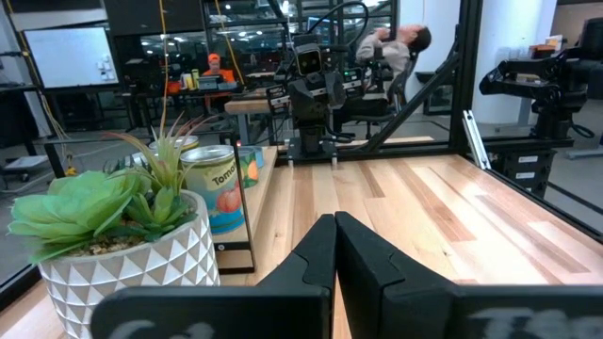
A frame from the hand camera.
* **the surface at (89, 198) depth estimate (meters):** 0.230
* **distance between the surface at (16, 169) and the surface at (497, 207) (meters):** 4.292
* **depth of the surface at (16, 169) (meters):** 3.178
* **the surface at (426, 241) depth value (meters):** 0.422
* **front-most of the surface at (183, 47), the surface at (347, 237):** surface at (347, 237)
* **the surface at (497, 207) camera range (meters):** 0.495
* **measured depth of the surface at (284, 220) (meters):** 0.502
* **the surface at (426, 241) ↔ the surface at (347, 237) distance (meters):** 0.380
